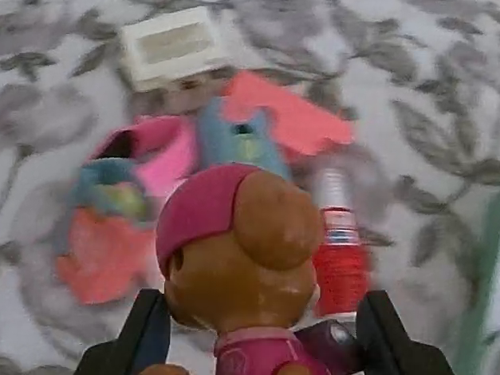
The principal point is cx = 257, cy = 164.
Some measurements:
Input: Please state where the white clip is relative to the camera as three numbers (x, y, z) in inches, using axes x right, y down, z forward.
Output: (-1.8, -2.8, 9.9)
